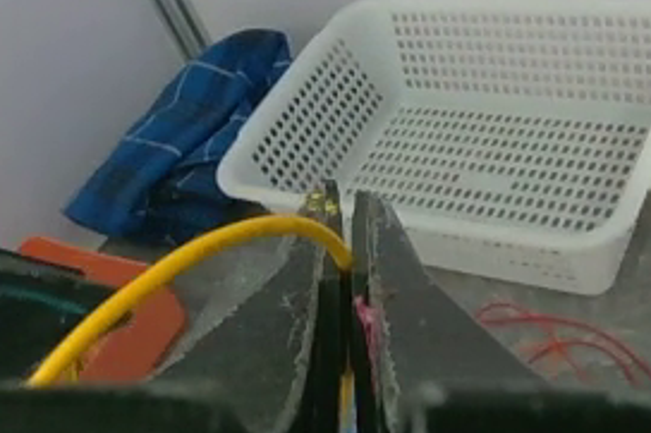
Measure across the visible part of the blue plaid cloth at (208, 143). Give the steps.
Physical span ~ 23.1 cm
Endpoints: (130, 237), (288, 48)
Span in the image = sqrt((288 - 130)**2 + (237 - 48)**2) = 246 px
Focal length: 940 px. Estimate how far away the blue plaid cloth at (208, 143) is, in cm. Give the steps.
Distance = focal length * physical span / span in the image = 940 * 23.1 / 246 = 88.3 cm
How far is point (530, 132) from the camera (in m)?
0.831
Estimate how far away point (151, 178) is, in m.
0.842
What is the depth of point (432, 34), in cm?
87.8
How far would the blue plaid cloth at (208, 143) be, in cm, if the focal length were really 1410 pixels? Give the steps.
Distance = focal length * physical span / span in the image = 1410 * 23.1 / 246 = 132.4 cm
